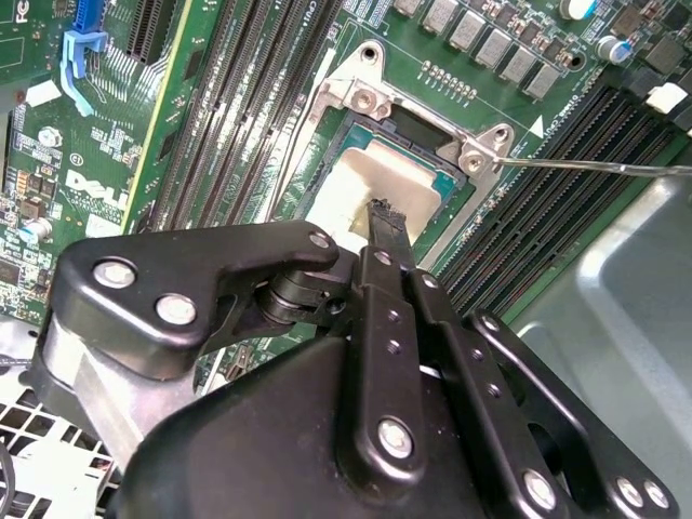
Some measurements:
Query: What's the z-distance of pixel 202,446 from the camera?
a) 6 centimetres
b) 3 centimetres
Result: a
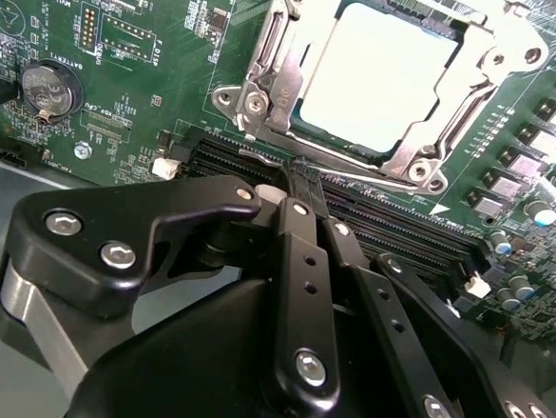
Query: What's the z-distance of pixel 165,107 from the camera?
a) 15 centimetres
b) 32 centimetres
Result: a
